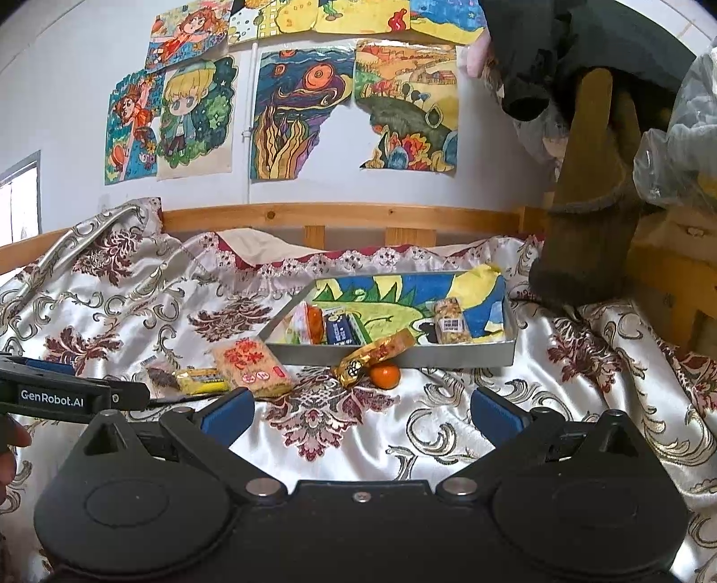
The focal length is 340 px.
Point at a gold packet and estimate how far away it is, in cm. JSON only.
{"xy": [374, 354], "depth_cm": 36.8}
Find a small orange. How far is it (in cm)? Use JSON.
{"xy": [386, 375], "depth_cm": 35.6}
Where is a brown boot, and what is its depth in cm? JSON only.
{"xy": [587, 189], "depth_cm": 33.0}
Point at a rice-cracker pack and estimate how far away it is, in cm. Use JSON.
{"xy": [251, 361], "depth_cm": 38.8}
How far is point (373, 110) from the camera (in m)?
0.72
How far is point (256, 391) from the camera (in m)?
0.35
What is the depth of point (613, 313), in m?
0.31
